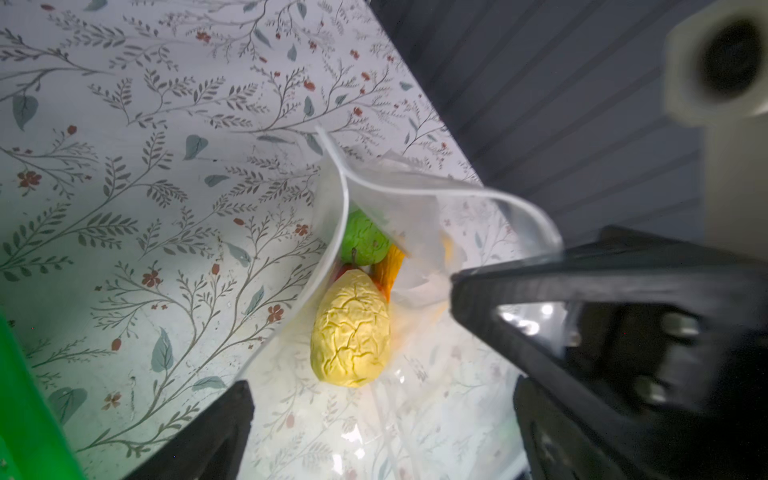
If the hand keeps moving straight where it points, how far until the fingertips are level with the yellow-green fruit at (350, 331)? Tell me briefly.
About 0.088m along the axis.

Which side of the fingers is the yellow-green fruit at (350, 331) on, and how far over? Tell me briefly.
Best guess: 0.023m left.

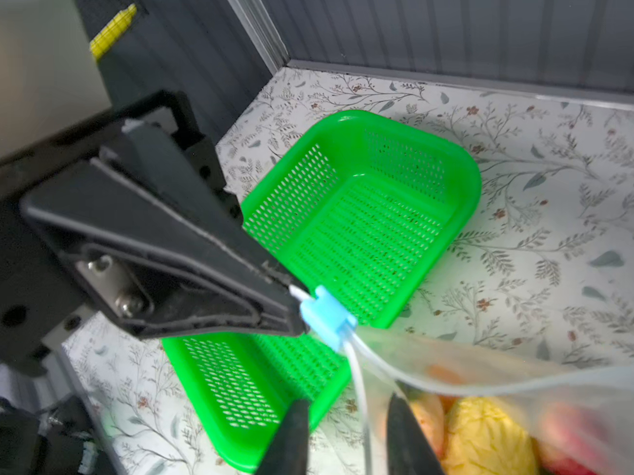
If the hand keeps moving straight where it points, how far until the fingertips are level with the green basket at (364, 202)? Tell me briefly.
About 0.400m along the axis.

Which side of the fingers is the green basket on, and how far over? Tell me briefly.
Best guess: 0.028m right.

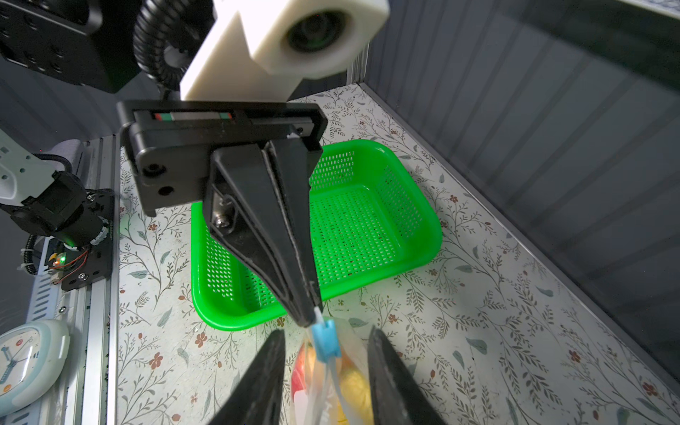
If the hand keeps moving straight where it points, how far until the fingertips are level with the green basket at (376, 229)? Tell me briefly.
About 0.347m along the axis.

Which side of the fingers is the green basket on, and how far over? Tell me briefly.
Best guess: 0.103m right.

